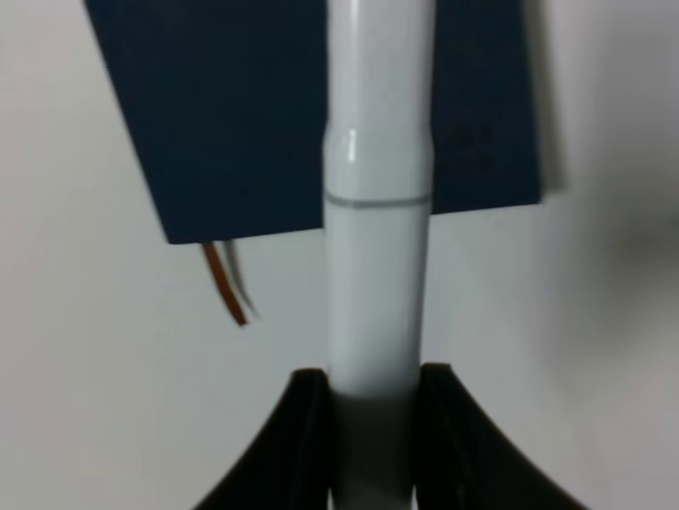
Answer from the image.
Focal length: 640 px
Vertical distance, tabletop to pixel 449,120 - 1.7 cm.
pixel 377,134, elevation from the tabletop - 16.4 cm.
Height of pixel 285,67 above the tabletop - 1.6 cm.
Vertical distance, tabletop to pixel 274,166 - 1.7 cm.
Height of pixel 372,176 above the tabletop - 16.5 cm.
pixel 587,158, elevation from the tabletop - 0.0 cm.
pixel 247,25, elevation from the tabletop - 1.5 cm.
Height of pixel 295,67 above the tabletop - 1.6 cm.
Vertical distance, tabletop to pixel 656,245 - 0.0 cm.
